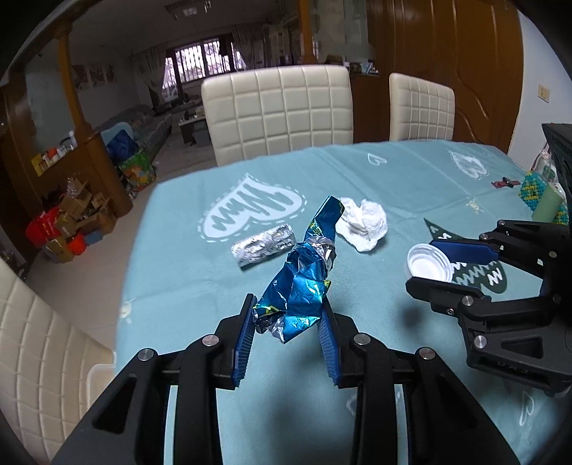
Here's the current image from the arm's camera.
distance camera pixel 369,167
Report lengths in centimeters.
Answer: Looks like 40.2 centimeters.
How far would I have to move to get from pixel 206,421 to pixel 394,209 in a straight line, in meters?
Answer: Roughly 0.345 meters.
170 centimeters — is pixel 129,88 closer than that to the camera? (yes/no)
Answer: no
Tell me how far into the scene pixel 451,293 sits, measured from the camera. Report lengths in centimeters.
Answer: 9.9 centimeters.
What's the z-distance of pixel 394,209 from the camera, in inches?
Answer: 12.2 inches, roughly.
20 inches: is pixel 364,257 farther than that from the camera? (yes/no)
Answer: no
